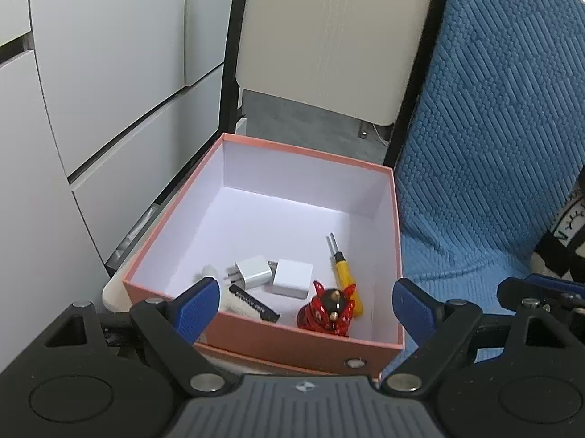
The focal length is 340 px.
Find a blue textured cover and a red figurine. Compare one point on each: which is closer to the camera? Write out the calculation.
Blue textured cover: at (517, 92), depth ≈ 45.6 cm
Red figurine: at (328, 313), depth ≈ 39.5 cm
Comparison: 39.5 < 45.6
Closer to the camera: red figurine
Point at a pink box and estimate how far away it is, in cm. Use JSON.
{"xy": [257, 196], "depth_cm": 64.2}
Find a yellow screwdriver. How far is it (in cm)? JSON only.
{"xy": [341, 263], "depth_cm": 53.0}
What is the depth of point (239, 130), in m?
1.083
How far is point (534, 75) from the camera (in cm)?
43.1
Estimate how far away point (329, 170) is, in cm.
59.4
